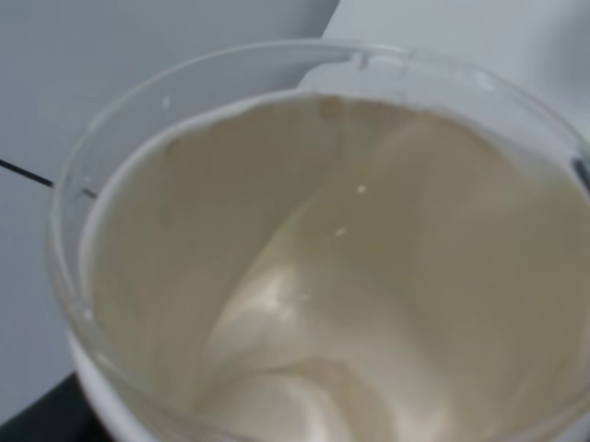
i need the depth for the spot at (31, 336) 18.7 inches
If I drew a straight line from the spot at (126, 24) to the spot at (41, 66), how long would it be? 2.8 inches
Compute the depth of the spot at (68, 89) in camera coordinates. 17.1 inches
Estimate the camera's range to the spot at (126, 24). 17.2 inches
For this image, is the spot at (41, 66) less than 30 inches away from the camera? Reply YES or NO. YES
